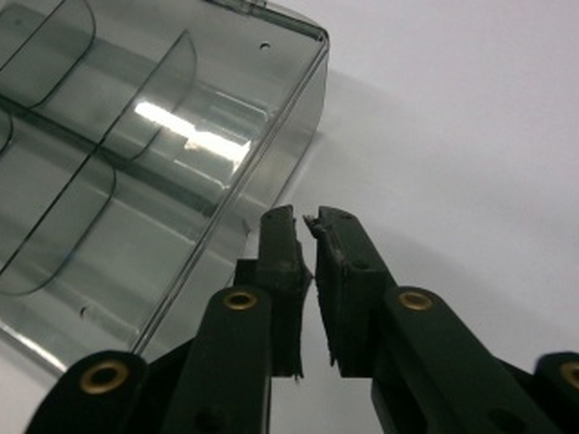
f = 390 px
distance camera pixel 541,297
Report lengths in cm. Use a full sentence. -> From where the picture was taken, pixel 541,297 is about 14.2cm away.
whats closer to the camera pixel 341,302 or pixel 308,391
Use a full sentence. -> Of pixel 341,302 and pixel 308,391, the lower depth value goes to pixel 341,302.
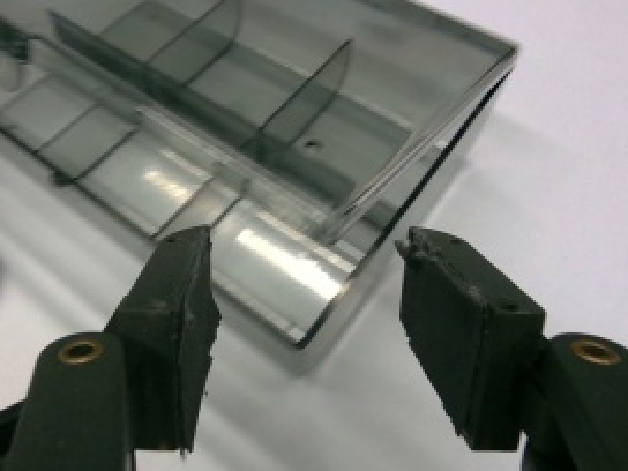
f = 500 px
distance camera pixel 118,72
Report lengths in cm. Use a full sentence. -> From where the picture was taken, pixel 118,72 is about 21.0cm away.
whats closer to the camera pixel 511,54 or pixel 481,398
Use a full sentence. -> Of pixel 511,54 and pixel 481,398, the lower depth value goes to pixel 481,398.
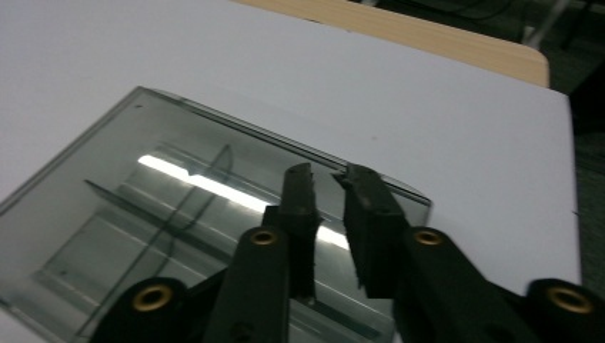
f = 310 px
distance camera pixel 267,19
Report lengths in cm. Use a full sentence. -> From where the picture was taken, pixel 267,19 is about 32.0cm away.
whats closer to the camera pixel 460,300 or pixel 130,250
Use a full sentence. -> Of pixel 460,300 and pixel 130,250, the lower depth value goes to pixel 460,300.
